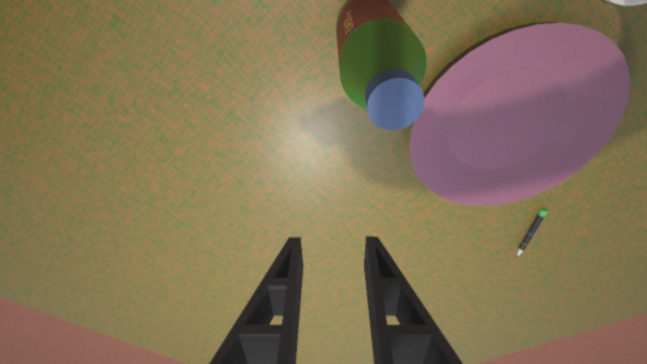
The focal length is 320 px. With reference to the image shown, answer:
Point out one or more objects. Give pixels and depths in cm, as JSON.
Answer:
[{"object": "pen", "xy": [532, 230], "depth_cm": 45.7}, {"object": "bottle", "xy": [381, 62], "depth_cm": 18.0}, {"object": "plate", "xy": [520, 114], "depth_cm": 34.8}]

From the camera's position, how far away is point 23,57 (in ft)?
1.044

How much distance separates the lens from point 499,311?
2.008 feet

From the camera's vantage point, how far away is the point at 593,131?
0.347m

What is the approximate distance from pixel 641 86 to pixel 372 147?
0.918 ft

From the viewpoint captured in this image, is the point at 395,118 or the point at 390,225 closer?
the point at 395,118

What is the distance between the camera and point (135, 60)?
0.319 meters

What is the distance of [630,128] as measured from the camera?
362mm

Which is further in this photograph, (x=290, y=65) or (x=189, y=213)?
(x=189, y=213)

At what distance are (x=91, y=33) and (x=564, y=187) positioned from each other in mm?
563

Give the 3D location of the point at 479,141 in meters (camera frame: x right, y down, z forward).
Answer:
(0.179, -0.047, 0.369)

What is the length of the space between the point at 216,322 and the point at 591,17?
0.722 metres

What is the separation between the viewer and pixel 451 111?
13.57 inches

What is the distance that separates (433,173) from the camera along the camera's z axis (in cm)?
38.4

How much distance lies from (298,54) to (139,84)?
0.560 feet

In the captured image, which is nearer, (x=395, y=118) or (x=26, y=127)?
(x=395, y=118)

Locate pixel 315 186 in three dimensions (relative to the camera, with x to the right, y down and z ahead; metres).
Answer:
(-0.010, 0.006, 0.420)

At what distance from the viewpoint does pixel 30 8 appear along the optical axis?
29.1 centimetres
